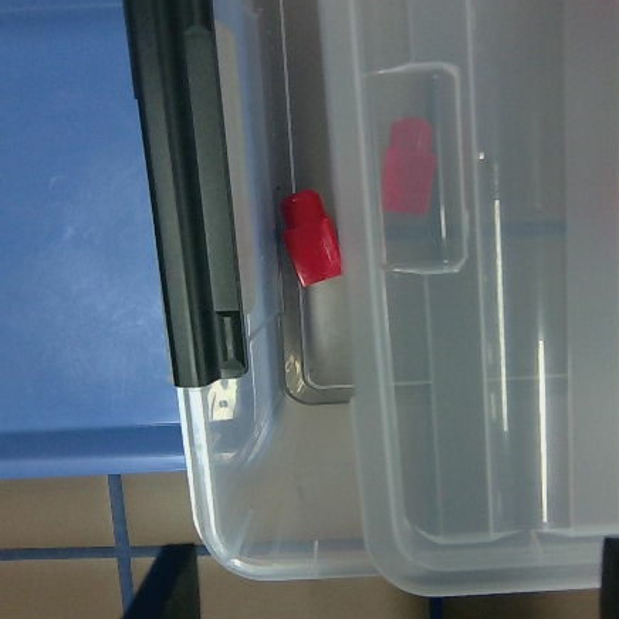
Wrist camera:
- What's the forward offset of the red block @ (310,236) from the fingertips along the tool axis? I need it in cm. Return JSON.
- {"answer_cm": 25.6}
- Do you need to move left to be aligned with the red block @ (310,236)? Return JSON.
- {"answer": true}
